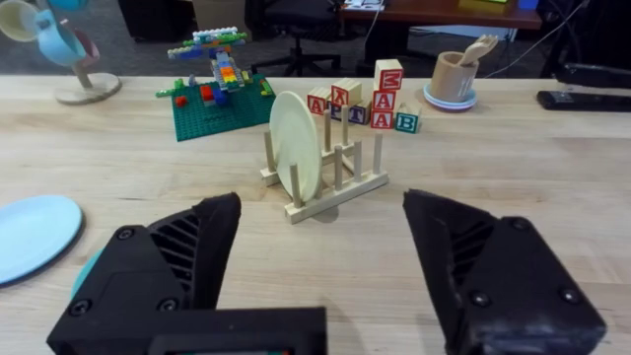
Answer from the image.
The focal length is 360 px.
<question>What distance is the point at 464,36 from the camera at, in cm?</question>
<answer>295.3 cm.</answer>
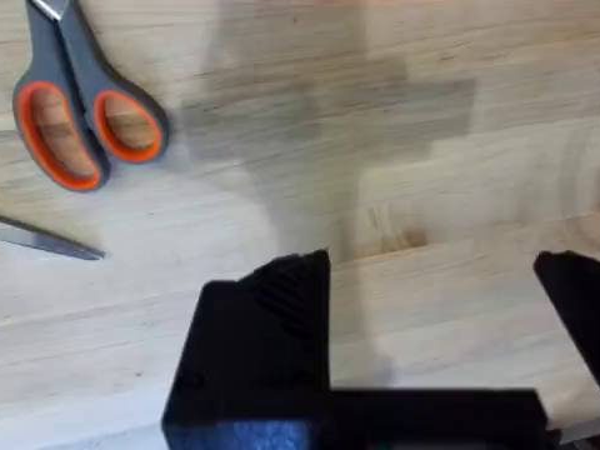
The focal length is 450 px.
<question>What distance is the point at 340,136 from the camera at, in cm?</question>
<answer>30.8 cm.</answer>
